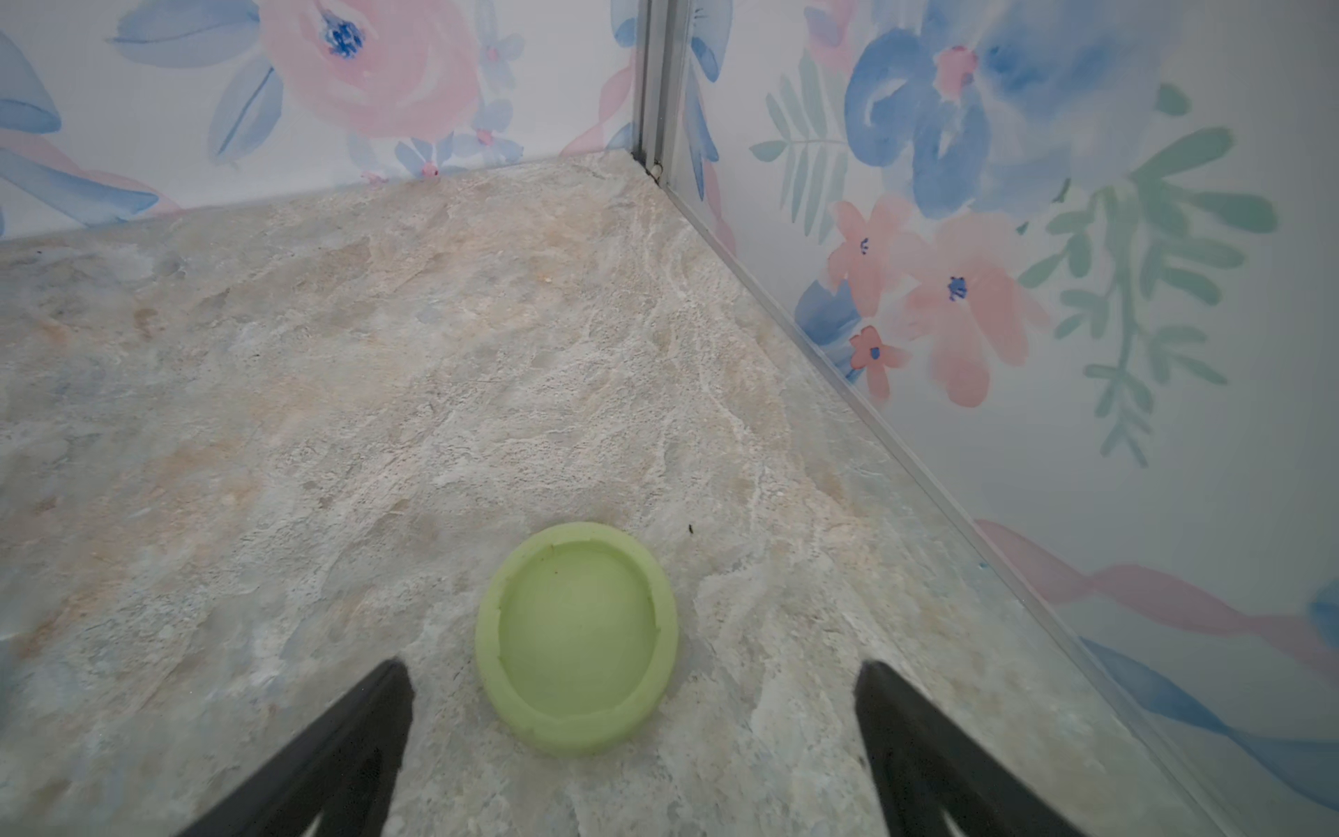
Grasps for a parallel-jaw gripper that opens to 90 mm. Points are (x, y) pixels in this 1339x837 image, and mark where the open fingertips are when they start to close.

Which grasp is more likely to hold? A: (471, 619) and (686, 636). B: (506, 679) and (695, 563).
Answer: A

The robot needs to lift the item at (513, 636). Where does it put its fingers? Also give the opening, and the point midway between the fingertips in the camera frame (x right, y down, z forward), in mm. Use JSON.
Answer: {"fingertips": [[467, 652], [685, 613]], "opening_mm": 90, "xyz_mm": [-25, 83, 195]}

